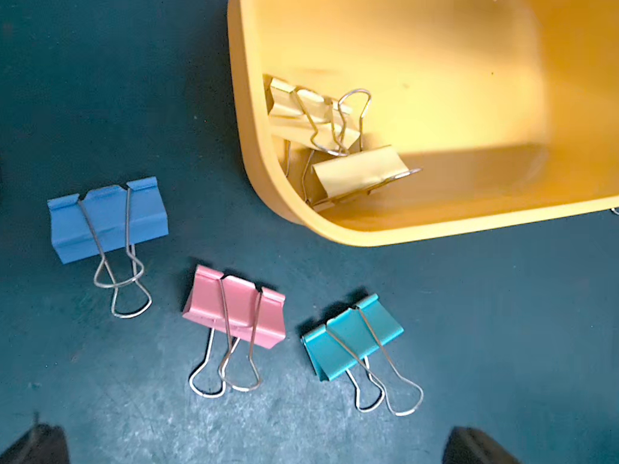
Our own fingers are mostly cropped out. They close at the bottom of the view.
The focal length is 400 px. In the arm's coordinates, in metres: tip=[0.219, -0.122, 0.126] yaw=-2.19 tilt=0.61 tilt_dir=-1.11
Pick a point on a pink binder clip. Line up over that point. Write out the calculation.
Pink binder clip: at (228, 305)
Where the gripper would land: (185, 341)
Error right in the picture ≈ 0.019 m
Error up in the picture ≈ 0.018 m
Picture right, in the arm's axes = (cos(yaw), sin(yaw)) = (cos(-2.19), sin(-2.19)) = (-0.580, -0.814)
Picture up, in the arm's axes = (-sin(yaw), cos(yaw)) = (0.814, -0.580)
Move = error right × picture right + error up × picture up = 0.019 × (-0.580, -0.814) + 0.018 × (0.814, -0.580) = (0.004, -0.026) m
New position = tip + move = (0.219, -0.122) + (0.004, -0.026) = (0.223, -0.148) m
Length of the move = √(0.004² + (-0.026)²) = 0.026 m
Already lined up (within 0.02 m)? 0.026 ≥ 0.02, so no
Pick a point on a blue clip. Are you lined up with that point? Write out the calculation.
Blue clip: at (104, 202)
Where the gripper would land: (185, 341)
Error right in the picture ≈ -0.041 m
Error up in the picture ≈ 0.066 m
Picture right, in the arm's axes = (cos(yaw), sin(yaw)) = (cos(-2.19), sin(-2.19)) = (-0.580, -0.814)
Picture up, in the arm's axes = (-sin(yaw), cos(yaw)) = (0.814, -0.580)
Move = error right × picture right + error up × picture up = -0.041 × (-0.580, -0.814) + 0.066 × (0.814, -0.580) = (0.078, -0.005) m
New position = tip + move = (0.219, -0.122) + (0.078, -0.005) = (0.297, -0.127) m
Length of the move = √(0.078² + (-0.005)²) = 0.078 m
Lined up (within 0.02 m)? 0.078 ≥ 0.02, so no
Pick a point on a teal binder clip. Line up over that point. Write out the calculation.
Teal binder clip: at (340, 343)
Where the gripper would land: (185, 341)
Error right in the picture ≈ 0.083 m
Error up in the picture ≈ -0.005 m
Picture right, in the arm's axes = (cos(yaw), sin(yaw)) = (cos(-2.19), sin(-2.19)) = (-0.580, -0.814)
Picture up, in the arm's axes = (-sin(yaw), cos(yaw)) = (0.814, -0.580)
Move = error right × picture right + error up × picture up = 0.083 × (-0.580, -0.814) + (-0.005) × (0.814, -0.580) = (-0.052, -0.065) m
New position = tip + move = (0.219, -0.122) + (-0.052, -0.065) = (0.167, -0.187) m
Length of the move = √((-0.052)² + (-0.065)²) = 0.083 m
Already lined up (within 0.02 m)? 0.083 ≥ 0.02, so no
